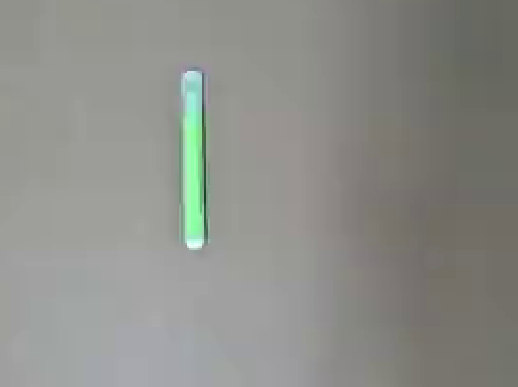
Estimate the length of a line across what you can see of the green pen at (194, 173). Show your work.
Real size ≈ 13.6 cm
Edge pixels: (194, 70), (194, 249)
Size in the image = 249 - 70 = 179 px
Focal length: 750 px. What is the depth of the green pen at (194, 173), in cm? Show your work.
Depth = focal length * real size / size in the image = 750 * 13.6 / 179 = 57.0 cm
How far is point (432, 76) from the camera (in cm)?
56.6
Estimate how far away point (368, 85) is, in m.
0.567
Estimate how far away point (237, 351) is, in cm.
59.5
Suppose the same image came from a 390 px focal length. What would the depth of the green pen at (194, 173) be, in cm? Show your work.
Depth = focal length * real size / size in the image = 390 * 13.6 / 179 = 29.6 cm
